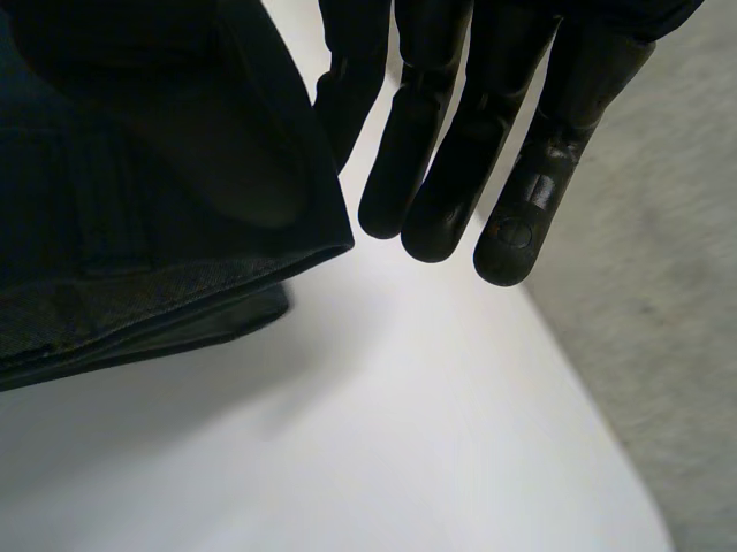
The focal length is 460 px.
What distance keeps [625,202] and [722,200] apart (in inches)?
3.32

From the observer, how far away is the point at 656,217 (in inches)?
18.87

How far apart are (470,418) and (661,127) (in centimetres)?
37.3

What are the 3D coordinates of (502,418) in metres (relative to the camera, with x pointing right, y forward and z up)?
(0.107, 0.349, -0.113)

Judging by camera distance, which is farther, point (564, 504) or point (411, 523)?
point (564, 504)

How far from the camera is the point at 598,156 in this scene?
1.627ft

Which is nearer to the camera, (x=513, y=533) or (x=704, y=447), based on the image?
(x=513, y=533)

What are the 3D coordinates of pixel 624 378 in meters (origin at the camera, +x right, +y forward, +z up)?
(0.304, 0.525, -0.125)

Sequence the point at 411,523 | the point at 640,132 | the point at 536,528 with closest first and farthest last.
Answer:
the point at 411,523
the point at 536,528
the point at 640,132

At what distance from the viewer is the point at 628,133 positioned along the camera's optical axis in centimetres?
47.8

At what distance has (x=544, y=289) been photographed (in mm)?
551

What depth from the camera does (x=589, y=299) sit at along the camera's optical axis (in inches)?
20.79

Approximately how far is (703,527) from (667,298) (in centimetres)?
27.1

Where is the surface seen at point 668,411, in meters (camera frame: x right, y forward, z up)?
(0.344, 0.509, -0.158)

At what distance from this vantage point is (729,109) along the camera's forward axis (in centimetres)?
43.3

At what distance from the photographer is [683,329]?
48.6 cm

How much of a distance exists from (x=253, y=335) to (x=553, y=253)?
0.435 m

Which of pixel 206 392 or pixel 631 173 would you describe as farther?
pixel 631 173

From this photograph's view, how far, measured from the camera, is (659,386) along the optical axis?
50.9 cm

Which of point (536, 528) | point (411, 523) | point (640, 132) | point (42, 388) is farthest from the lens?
point (640, 132)

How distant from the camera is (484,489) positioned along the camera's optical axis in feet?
0.928

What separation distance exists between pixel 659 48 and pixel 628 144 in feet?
0.308

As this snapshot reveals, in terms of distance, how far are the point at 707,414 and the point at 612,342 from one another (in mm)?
119
